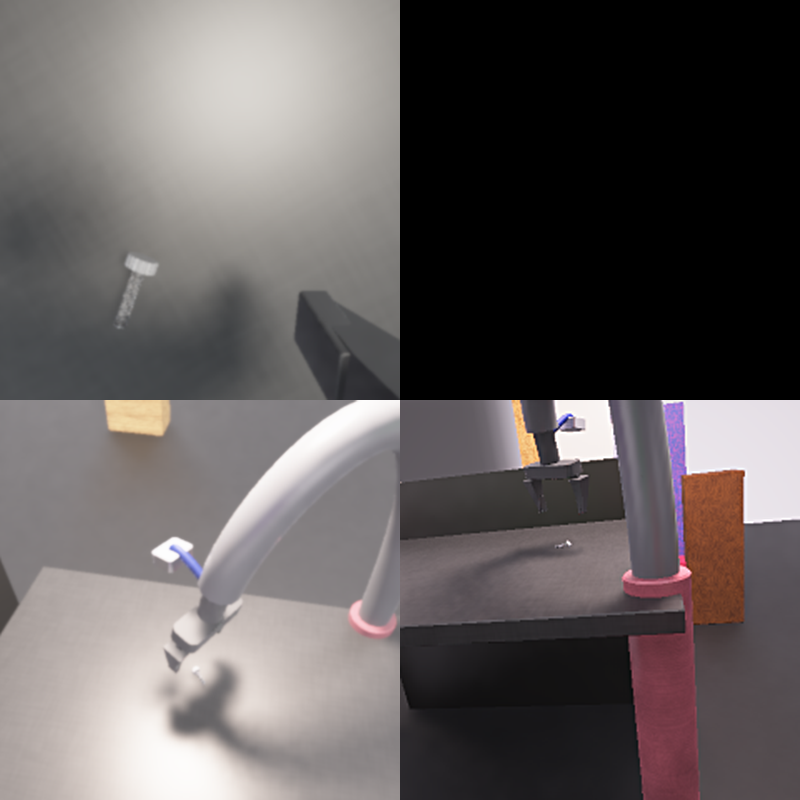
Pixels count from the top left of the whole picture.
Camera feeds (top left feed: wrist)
From the lens, pixel (104, 54) is about 226 mm away.
From the lens, the bolt seen at (134, 282) is about 229 mm away.
From the lens, pixel (292, 197) is about 240 mm away.
From the lens, pixel (244, 177) is about 237 mm away.
From the lens, pixel (88, 35) is about 225 mm away.
